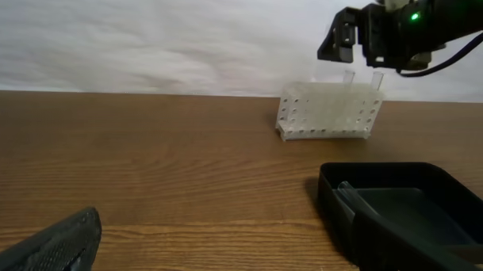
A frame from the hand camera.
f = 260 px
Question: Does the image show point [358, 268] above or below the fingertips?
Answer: below

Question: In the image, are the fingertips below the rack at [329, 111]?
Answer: yes

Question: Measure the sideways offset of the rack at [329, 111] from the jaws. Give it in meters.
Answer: 0.166 meters right

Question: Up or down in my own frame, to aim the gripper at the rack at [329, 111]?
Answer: down

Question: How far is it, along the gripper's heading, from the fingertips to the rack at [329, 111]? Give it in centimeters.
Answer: 36.7 centimeters

